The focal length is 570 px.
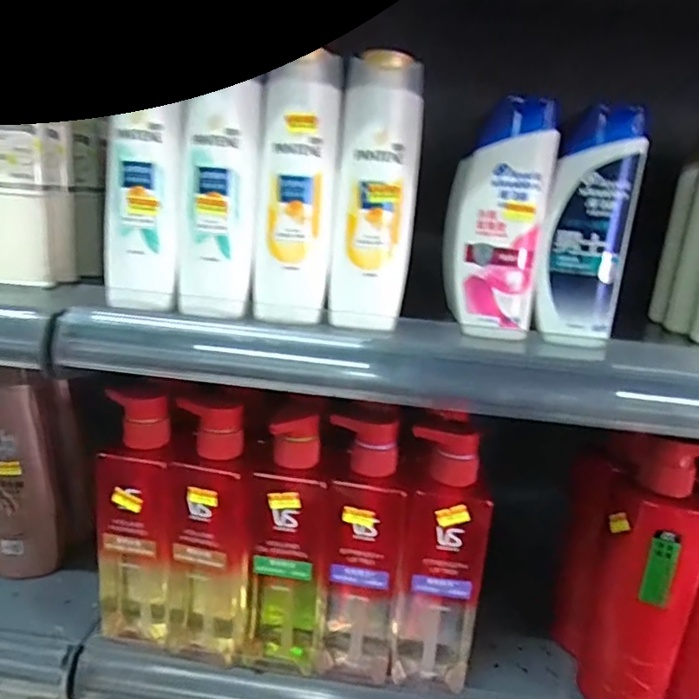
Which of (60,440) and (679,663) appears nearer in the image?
(679,663)

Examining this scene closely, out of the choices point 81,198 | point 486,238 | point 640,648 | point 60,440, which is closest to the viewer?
point 486,238

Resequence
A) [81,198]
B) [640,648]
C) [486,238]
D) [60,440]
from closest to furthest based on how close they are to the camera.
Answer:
[486,238], [640,648], [81,198], [60,440]

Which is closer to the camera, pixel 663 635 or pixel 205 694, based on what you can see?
pixel 663 635

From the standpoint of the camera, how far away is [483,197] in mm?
398

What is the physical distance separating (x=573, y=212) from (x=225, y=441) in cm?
30.8

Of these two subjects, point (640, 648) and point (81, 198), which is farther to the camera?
point (81, 198)

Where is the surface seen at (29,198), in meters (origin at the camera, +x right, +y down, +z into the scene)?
(-0.254, -0.120, 0.455)

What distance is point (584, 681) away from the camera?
48.5cm

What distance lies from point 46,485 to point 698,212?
2.061 feet

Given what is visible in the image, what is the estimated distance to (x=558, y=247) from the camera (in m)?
0.407

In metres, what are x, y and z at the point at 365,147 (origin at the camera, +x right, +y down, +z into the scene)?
(0.011, -0.135, 0.384)

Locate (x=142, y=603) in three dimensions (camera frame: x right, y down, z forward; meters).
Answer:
(-0.178, 0.218, 0.492)

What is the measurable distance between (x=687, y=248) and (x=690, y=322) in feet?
0.212

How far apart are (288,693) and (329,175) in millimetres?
416

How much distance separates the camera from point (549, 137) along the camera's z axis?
39.0cm

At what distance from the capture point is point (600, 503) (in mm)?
484

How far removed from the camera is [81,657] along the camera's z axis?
1.557 feet

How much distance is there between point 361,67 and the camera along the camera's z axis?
1.272ft

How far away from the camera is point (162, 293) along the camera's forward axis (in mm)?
417

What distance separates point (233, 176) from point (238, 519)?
0.255 metres

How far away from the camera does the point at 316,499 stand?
43.2 cm

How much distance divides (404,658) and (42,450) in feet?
1.238
